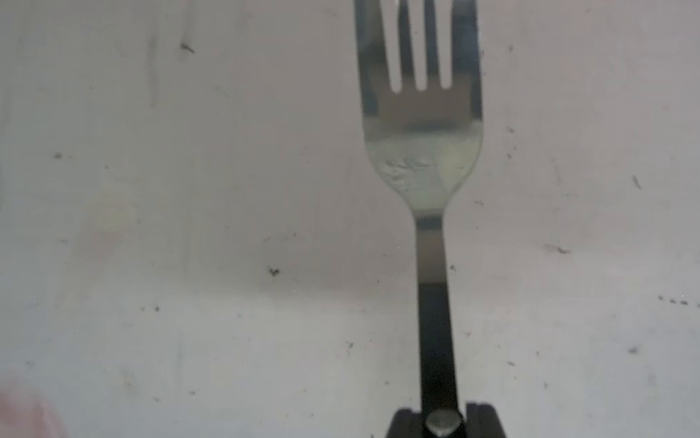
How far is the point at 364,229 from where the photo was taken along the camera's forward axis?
5.00 inches

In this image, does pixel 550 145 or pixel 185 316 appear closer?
pixel 550 145

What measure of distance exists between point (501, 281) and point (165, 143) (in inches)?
3.77

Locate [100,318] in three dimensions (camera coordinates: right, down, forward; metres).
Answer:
(-0.064, 0.024, 0.143)

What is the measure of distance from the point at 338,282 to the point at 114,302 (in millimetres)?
60

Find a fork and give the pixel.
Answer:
[423,135]

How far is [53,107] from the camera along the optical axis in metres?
0.135

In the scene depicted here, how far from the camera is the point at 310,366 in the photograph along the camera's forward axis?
0.447 feet

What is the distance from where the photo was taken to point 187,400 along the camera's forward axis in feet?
0.470

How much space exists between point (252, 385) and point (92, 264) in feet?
0.171

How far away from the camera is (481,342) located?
127 millimetres

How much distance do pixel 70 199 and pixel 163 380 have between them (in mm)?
52

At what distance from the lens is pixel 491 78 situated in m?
0.114

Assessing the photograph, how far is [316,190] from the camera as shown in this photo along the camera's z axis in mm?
127

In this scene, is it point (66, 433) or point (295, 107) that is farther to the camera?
point (66, 433)

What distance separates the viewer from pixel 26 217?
0.463ft

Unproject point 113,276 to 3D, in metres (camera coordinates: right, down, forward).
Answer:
(-0.060, 0.013, 0.140)
